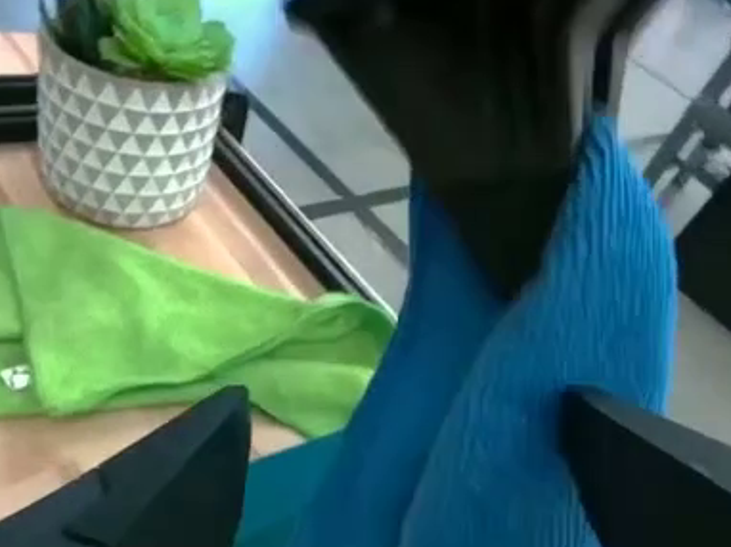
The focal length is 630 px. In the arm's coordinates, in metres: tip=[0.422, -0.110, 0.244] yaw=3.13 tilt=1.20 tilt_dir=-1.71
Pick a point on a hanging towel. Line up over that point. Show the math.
Hanging towel: at (521, 442)
Spot straight below the gripper: (344, 541)
Error right in the image ≈ 0.019 m
Error up in the image ≈ -0.002 m
Image right, in the arm's axes = (cos(yaw), sin(yaw)) = (cos(3.13), sin(3.13)) = (-1.000, 0.012)
Image up, in the arm's axes = (-sin(yaw), cos(yaw)) = (-0.012, -1.000)
Move = error right · image right + error up · image up = 0.019 · (-1.000, 0.012) + (-0.002) · (-0.012, -1.000) = (-0.019, 0.002) m
Goal = tip + move = (0.422, -0.110) + (-0.019, 0.002) = (0.403, -0.108) m
Length of the move = √((-0.019)² + 0.002²) = 0.019 m
Already lined up (within 0.02 m)? 0.019 < 0.02, so yes
